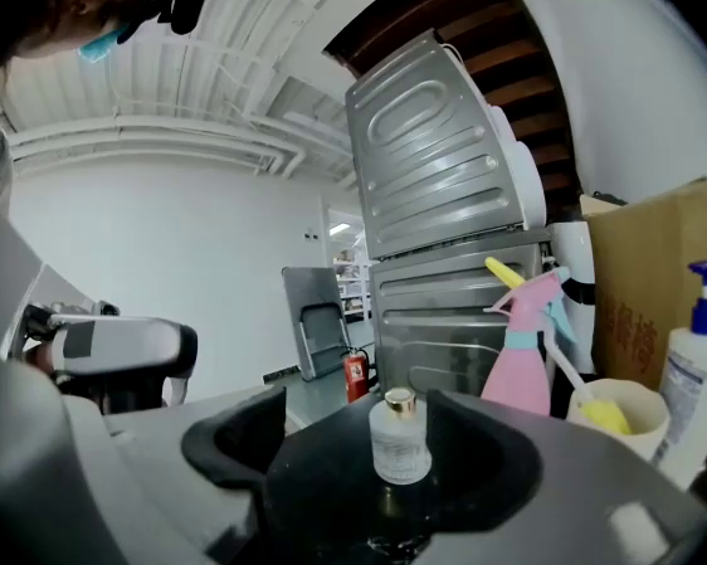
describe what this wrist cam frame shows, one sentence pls A wide-angle gripper view of a white-walled room, with a small gold-capped bottle between the dark jaws, a pink spray bottle, a brush in a container and a cardboard box to the right, and stacked grey metal appliance-like panels and a red fire extinguisher behind.
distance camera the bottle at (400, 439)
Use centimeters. 15.5
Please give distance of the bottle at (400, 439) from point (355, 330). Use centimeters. 459.9
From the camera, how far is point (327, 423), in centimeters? 27.7
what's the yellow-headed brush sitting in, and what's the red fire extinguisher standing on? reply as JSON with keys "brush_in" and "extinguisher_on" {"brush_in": "off-white cup-like container", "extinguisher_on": "floor"}
